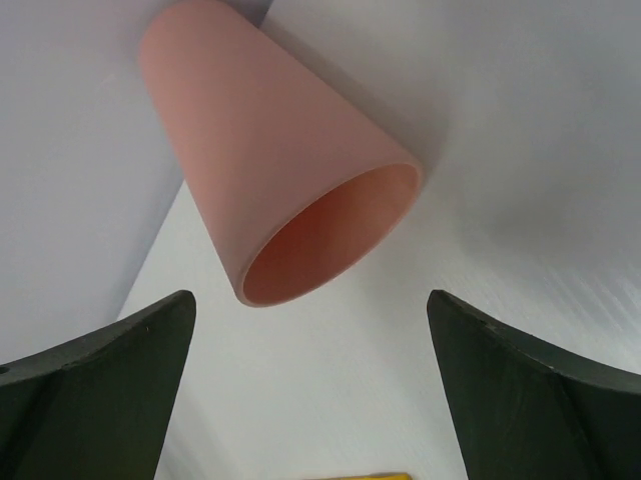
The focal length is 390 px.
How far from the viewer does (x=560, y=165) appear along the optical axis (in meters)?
0.138

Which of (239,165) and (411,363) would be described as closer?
(239,165)

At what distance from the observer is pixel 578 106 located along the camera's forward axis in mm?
130

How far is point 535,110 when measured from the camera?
13.8 centimetres

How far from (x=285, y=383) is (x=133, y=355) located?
0.215m

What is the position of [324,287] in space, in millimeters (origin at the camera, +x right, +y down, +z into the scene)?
(2, 27, 238)

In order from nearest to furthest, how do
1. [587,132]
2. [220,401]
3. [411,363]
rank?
[587,132] < [411,363] < [220,401]

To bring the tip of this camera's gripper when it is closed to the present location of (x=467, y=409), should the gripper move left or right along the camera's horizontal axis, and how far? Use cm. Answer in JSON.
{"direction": "right", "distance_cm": 4.6}

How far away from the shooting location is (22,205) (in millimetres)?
240

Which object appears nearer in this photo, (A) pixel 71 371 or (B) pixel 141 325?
(A) pixel 71 371

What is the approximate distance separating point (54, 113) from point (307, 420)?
9.97 inches

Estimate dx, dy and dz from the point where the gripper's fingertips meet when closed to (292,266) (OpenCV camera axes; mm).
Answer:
(-10, -9, 41)

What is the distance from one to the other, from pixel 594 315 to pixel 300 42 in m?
0.178

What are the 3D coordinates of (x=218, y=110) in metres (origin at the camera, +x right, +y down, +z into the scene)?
(-0.037, -0.049, 0.143)

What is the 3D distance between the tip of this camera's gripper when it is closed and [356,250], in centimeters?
5.0

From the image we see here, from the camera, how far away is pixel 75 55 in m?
0.174

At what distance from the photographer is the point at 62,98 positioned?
0.190m

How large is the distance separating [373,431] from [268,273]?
136 millimetres

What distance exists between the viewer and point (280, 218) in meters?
0.119

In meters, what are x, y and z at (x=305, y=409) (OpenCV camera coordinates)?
(-0.011, 0.123, 0.290)

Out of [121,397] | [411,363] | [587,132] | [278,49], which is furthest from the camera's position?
[411,363]

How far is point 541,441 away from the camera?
76mm

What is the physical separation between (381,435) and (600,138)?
0.199 meters

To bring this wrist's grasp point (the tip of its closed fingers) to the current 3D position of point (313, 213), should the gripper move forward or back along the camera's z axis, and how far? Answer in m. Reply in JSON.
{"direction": "forward", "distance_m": 0.046}

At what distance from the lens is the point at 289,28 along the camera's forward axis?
0.199 m

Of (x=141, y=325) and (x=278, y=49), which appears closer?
(x=141, y=325)

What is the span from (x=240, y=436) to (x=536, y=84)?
38.2cm
